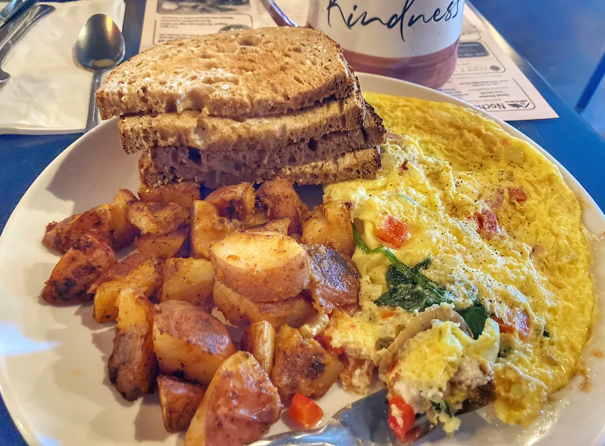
[request] What's nearer the camera in this picture, the yellow egg or the roasted potato chunk seen at x=133, y=346?
[reply] The roasted potato chunk
[request] Does the yellow egg surpass 50mm in width?
[reply] Yes
